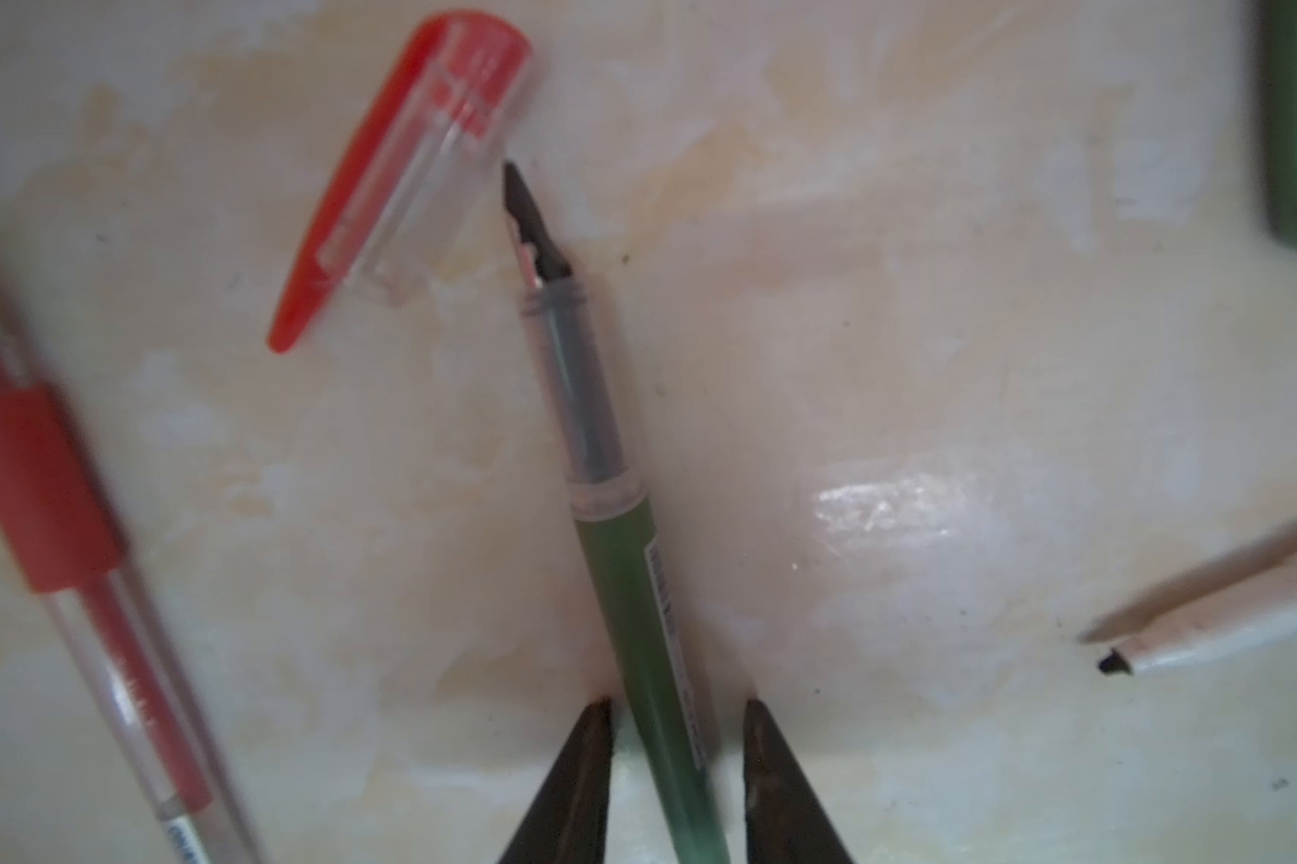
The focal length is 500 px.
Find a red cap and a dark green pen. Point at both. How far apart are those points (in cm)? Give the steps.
Red cap: pixel (404, 170), depth ≈ 6.9 cm
Dark green pen: pixel (630, 558), depth ≈ 7.6 cm
Offset in the image plane ≈ 6.0 cm
Depth offset = 7.6 - 6.9 = 0.7 cm
Total distance = √(offset in the image plane² + depth offset²) = √(6.0² + 0.7²) = 6.0 cm
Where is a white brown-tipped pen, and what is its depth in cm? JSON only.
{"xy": [1248, 612], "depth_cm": 8.1}
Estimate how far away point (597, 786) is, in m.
0.077
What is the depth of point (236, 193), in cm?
7.0
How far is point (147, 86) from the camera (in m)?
0.067
